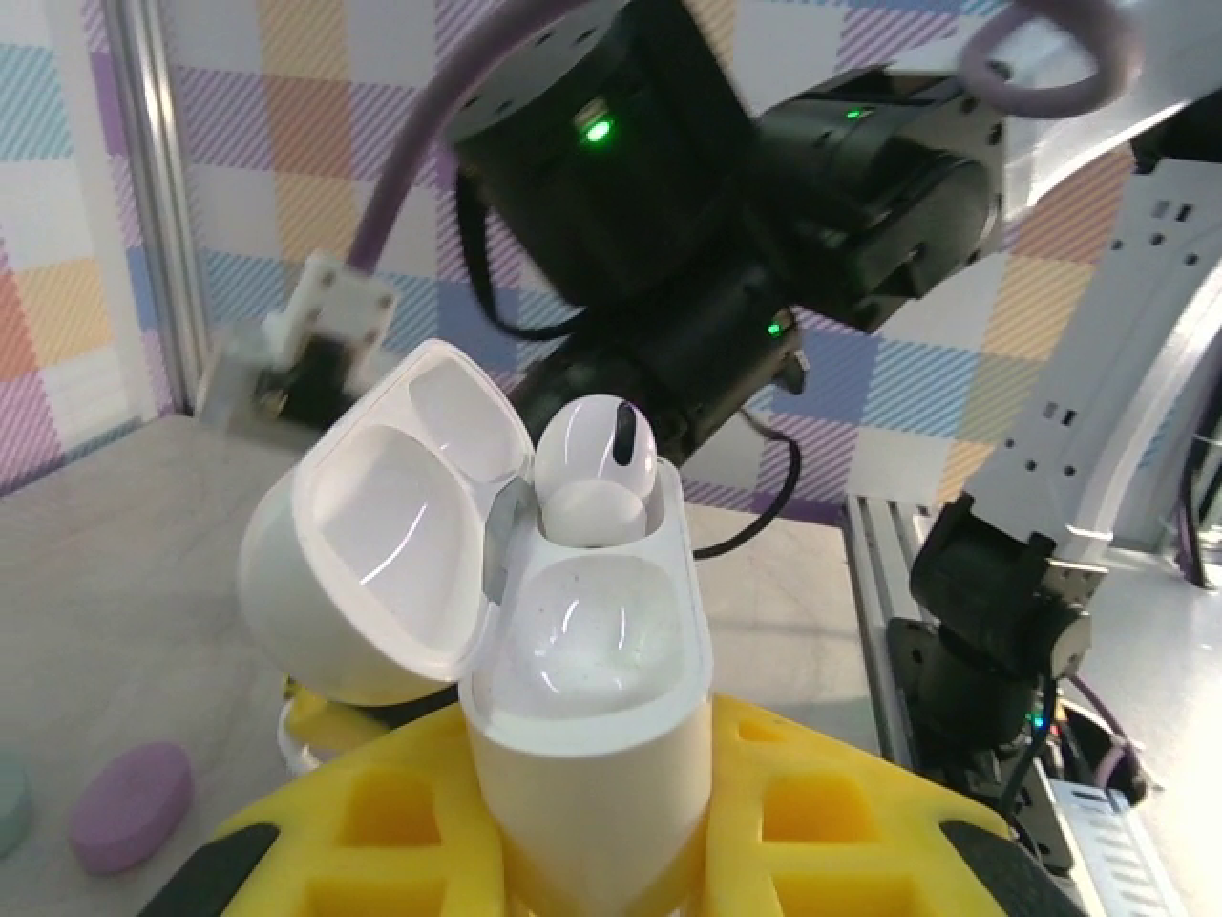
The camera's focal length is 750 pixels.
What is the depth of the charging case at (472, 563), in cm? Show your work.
Real size ≈ 4.2 cm
Endpoints: (322, 439), (711, 760)
Size in pixels = √((711 - 322)² + (760 - 439)²) = 504 px
Depth = focal length × real size / size in pixels = 750 × 4.2 / 504 = 6.2 cm
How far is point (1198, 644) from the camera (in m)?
0.577
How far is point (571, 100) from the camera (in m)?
0.176
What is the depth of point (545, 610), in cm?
6.6
